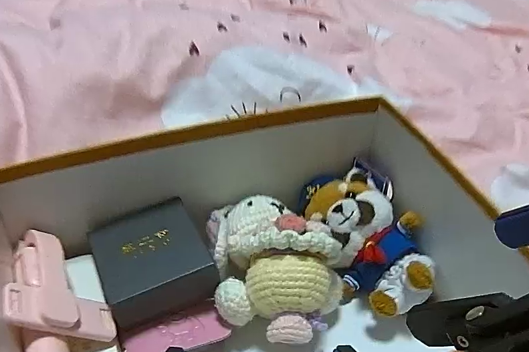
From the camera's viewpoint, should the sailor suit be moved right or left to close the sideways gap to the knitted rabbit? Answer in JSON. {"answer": "left"}
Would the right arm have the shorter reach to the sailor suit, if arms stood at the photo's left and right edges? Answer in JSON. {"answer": "yes"}
